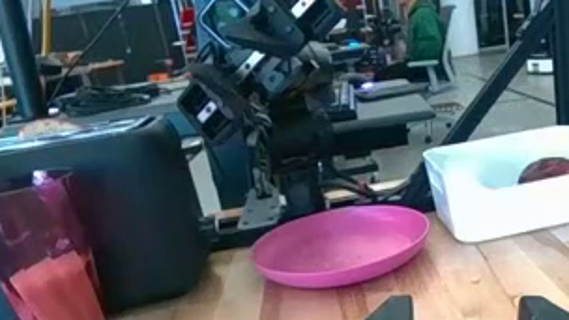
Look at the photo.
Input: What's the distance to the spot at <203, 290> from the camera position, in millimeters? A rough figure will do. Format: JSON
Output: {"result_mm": 651}
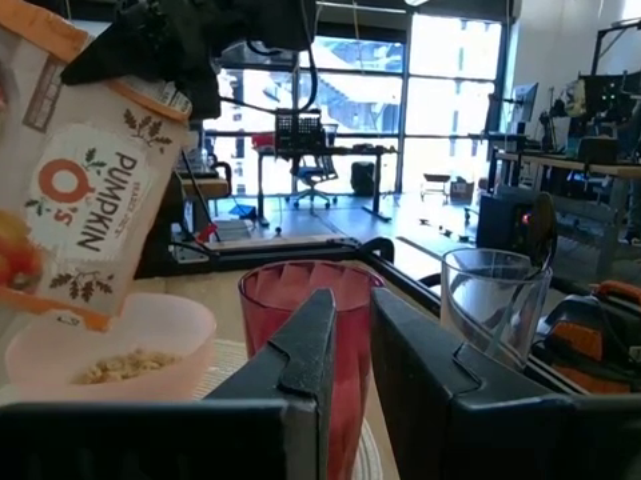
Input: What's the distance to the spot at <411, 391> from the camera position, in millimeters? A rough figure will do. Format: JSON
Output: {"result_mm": 77}
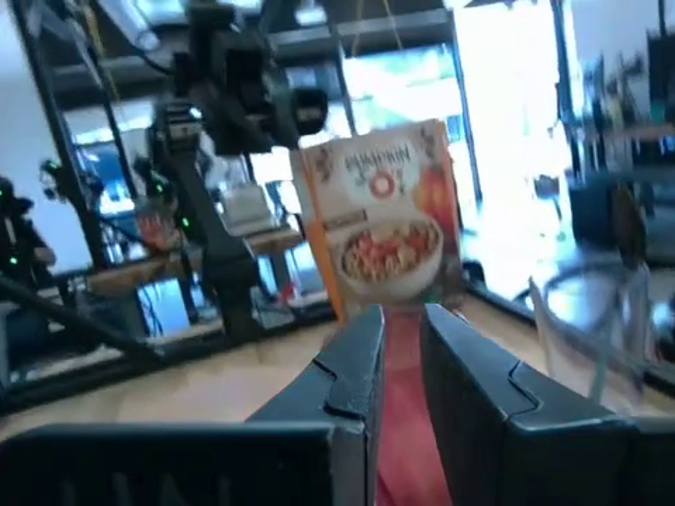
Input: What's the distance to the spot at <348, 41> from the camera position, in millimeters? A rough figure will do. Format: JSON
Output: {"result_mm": 4051}
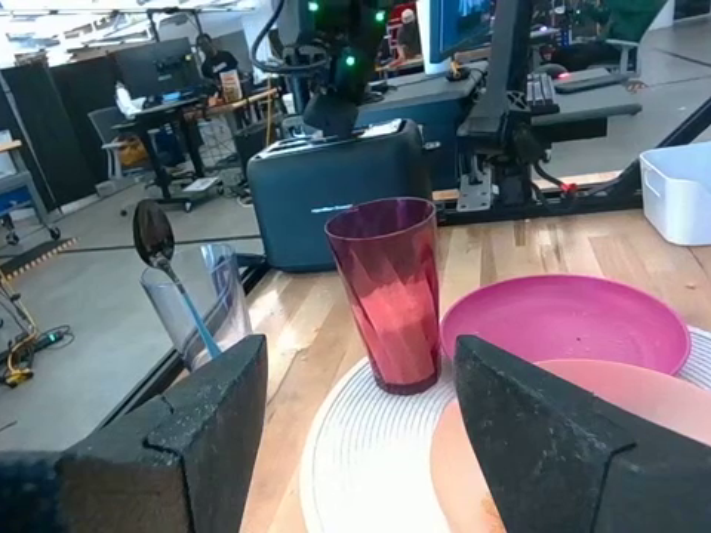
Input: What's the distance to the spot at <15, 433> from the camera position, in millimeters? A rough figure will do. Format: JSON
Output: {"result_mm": 1806}
